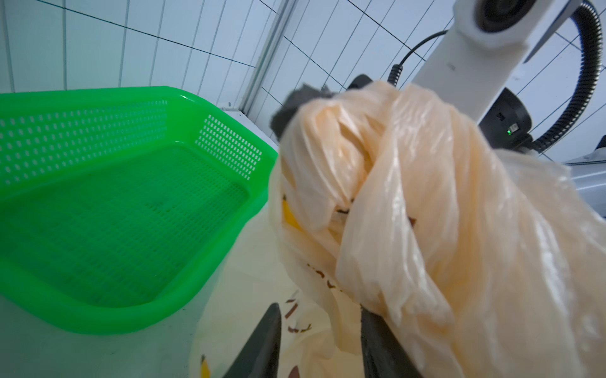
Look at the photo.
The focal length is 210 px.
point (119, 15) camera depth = 36.3 centimetres
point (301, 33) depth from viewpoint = 64.8 centimetres
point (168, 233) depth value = 30.6 centimetres
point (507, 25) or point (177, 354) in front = point (507, 25)
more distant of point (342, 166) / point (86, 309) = point (86, 309)
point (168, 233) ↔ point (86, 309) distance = 16.7 centimetres
